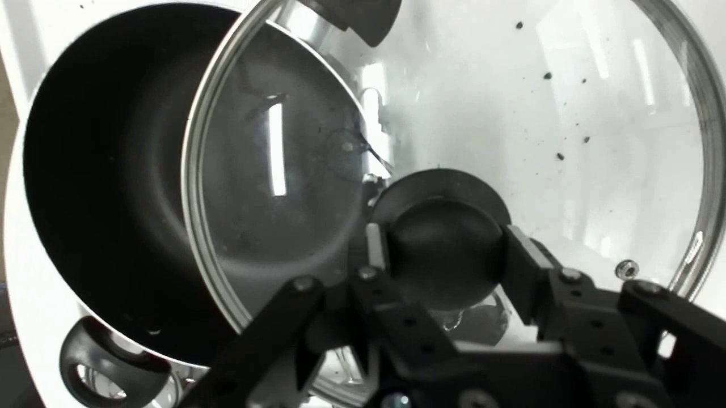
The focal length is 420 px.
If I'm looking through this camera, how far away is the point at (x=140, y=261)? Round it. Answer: about 14 inches
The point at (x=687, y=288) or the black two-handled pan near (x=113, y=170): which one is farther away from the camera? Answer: the black two-handled pan near (x=113, y=170)
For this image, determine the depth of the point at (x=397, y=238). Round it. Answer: about 6 inches
